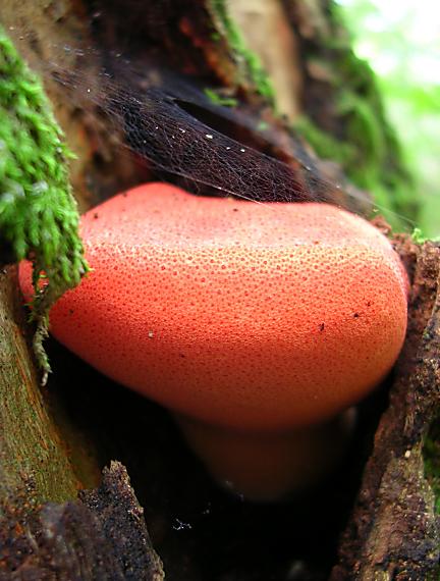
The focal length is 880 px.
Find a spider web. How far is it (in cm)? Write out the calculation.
Pixel: (197, 138)
Opposite edges: (41, 64), (389, 211)
Span in the image = sqrt((389 - 41)^2 + (211 - 64)^2) = 378 px
Actual span: about 9.1 cm
Distance = focal length * actual span / span in the image = 880 * 9.1 / 378 = 21.2 cm
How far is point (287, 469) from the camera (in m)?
0.246
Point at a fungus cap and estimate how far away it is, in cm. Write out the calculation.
Pixel: (234, 306)
Opposite edges: (23, 278), (405, 327)
Span in the image = sqrt((405 - 23)^2 + (327 - 278)^2) = 385 px
Actual span: about 8.8 cm
Distance = focal length * actual span / span in the image = 880 * 8.8 / 385 = 20.1 cm
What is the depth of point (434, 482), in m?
0.209
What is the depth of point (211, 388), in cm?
20.3
